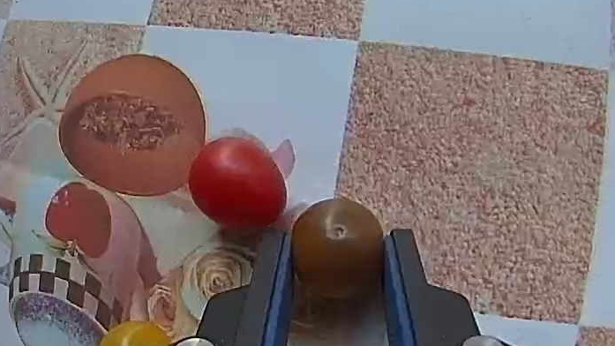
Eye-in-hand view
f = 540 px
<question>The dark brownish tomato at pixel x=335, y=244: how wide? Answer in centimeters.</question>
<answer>2.0 centimeters.</answer>
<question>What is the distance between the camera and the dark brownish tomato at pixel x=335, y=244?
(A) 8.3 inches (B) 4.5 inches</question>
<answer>B</answer>
